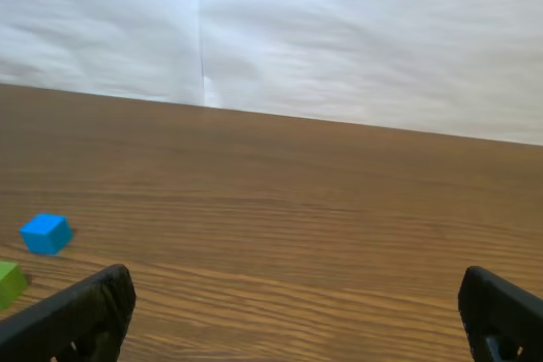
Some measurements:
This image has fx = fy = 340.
Is the blue cube inside 57 cm of the manipulator's finger tips? (yes/no)
Answer: Yes
